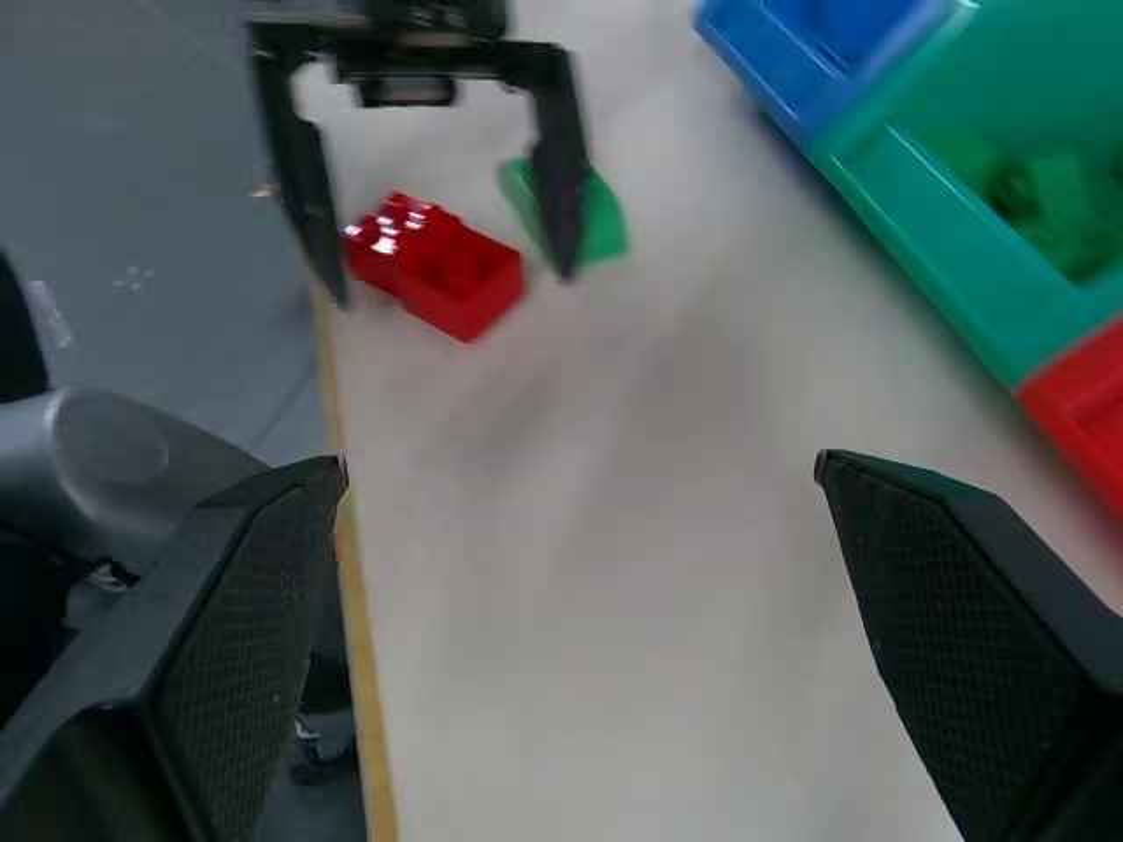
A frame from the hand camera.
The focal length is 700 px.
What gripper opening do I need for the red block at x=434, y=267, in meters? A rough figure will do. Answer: 0.04 m
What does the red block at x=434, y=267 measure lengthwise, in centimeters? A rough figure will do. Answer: 6 cm
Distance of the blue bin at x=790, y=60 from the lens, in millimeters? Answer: 263 mm
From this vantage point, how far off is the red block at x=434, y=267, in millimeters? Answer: 230 mm
